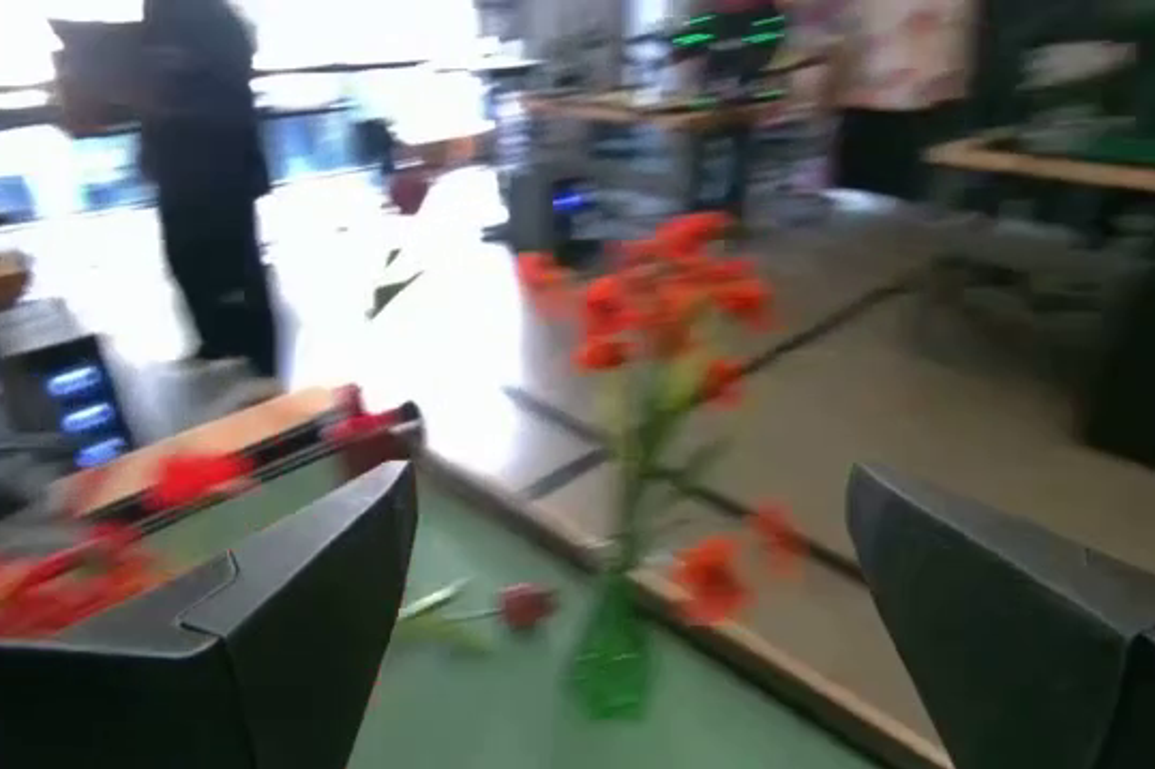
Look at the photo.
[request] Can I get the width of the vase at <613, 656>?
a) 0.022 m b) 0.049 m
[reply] b)
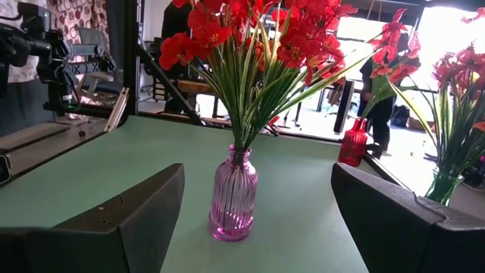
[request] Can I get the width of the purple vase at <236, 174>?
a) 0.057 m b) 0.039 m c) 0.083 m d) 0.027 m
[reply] a)
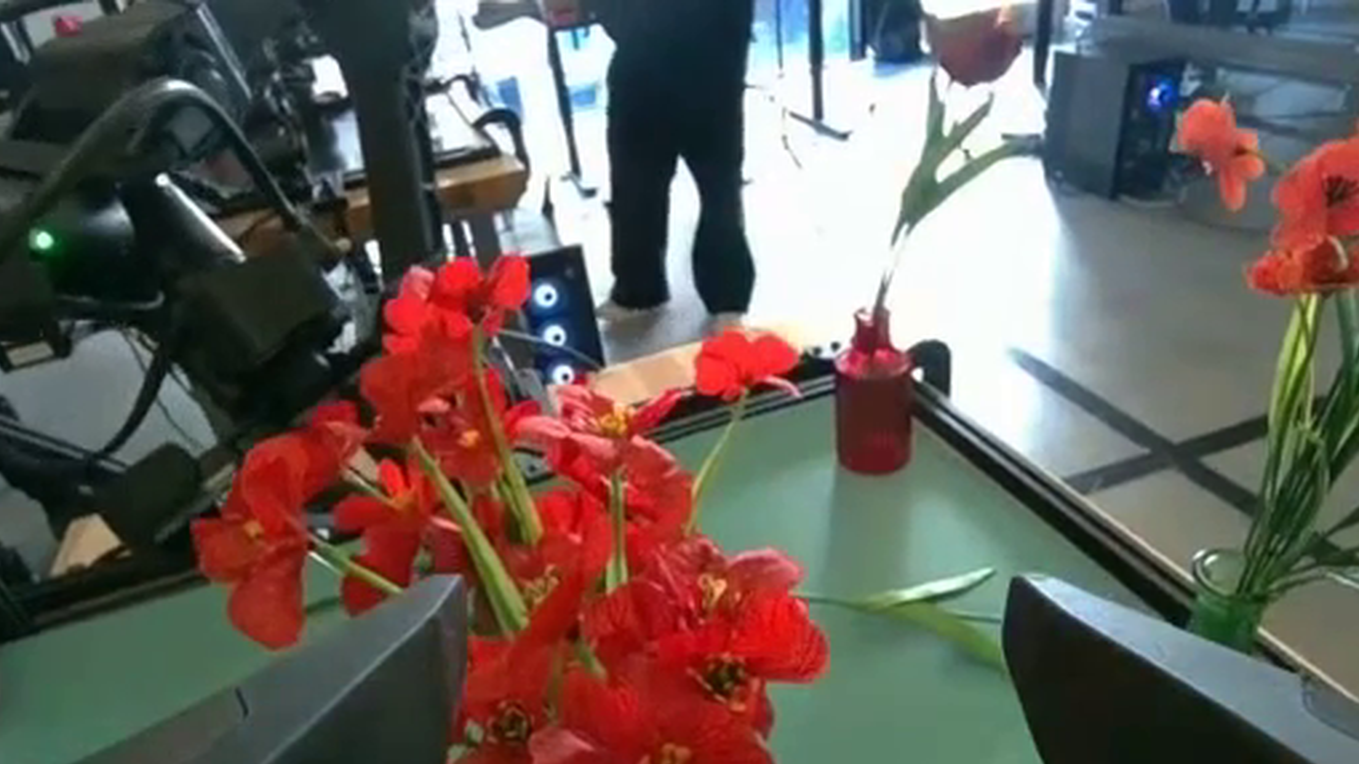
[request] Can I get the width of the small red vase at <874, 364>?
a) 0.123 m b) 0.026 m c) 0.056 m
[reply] c)
